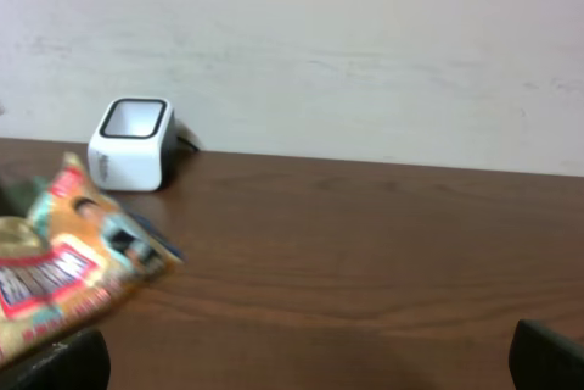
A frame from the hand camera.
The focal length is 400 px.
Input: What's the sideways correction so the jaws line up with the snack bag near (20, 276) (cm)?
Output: That's 19.5 cm to the left.
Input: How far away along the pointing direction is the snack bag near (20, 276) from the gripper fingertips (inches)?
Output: Around 6.1 in forward.
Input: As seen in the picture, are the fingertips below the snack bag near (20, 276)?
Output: Yes.
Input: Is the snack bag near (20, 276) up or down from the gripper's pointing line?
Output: Move down.
